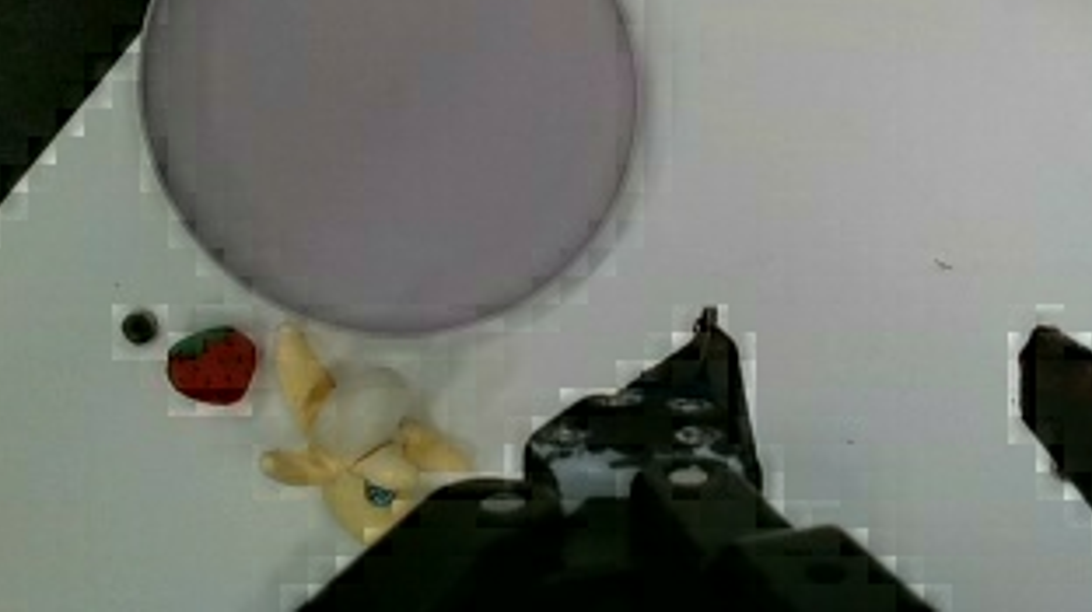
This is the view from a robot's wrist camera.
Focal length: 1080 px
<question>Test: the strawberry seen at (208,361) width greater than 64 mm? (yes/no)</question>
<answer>no</answer>
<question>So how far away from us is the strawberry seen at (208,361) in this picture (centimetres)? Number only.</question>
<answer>48.4</answer>
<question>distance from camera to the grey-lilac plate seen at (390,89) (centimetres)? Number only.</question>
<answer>48.1</answer>
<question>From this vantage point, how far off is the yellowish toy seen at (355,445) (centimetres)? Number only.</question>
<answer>48.1</answer>
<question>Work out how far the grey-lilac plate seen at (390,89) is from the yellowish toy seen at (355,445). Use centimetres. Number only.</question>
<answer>15.9</answer>
